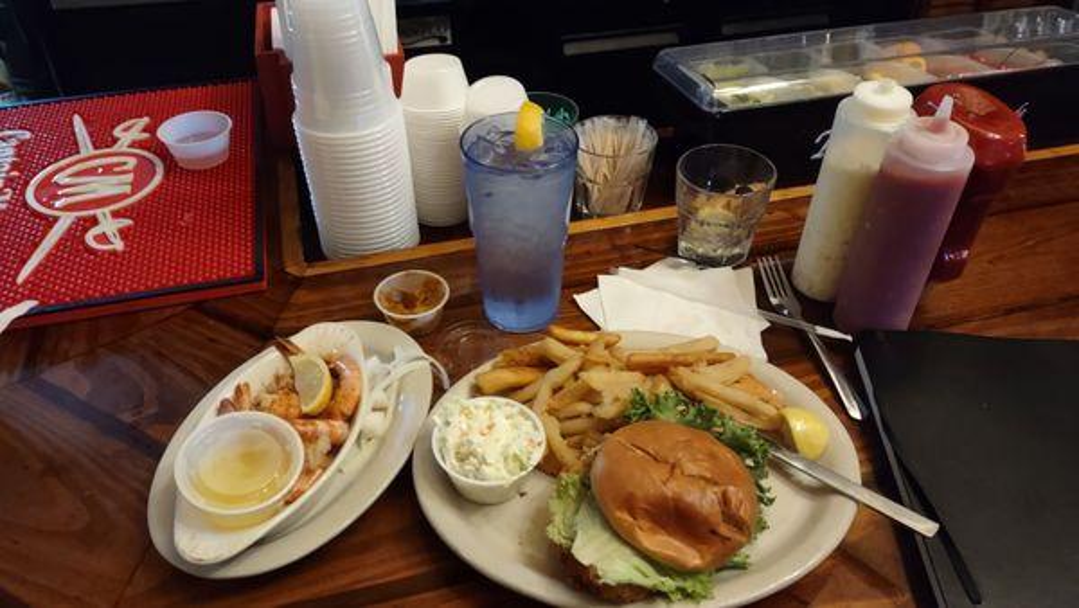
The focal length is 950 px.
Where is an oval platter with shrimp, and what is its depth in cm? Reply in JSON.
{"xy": [288, 407], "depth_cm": 63.1}
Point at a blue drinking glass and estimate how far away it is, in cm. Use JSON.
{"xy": [518, 218], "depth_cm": 71.1}
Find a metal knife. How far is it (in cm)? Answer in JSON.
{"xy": [856, 491], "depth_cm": 60.1}
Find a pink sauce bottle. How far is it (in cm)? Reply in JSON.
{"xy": [903, 223], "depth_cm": 69.2}
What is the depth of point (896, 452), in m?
0.633
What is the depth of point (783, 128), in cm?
95.1
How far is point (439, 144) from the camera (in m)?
0.845
